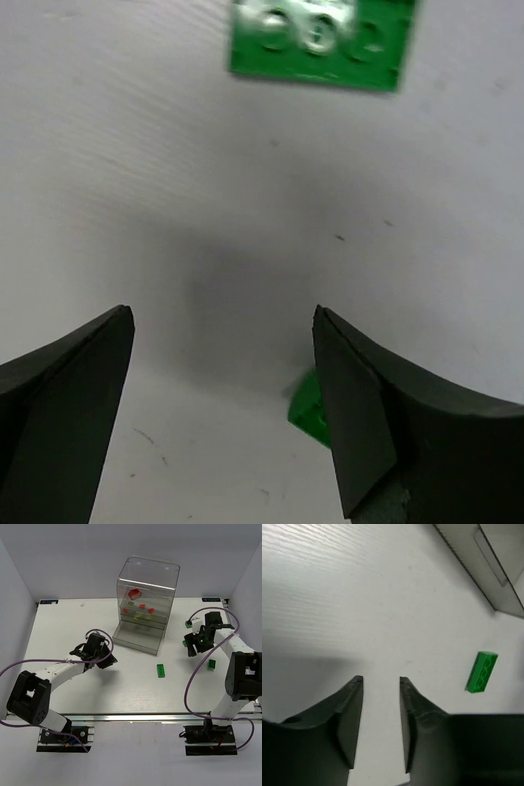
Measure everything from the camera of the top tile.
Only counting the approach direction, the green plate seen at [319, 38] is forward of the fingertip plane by 3.0 in.
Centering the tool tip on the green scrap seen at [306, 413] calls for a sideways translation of 1.5 in right.
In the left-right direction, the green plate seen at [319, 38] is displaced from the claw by 1.3 in right.
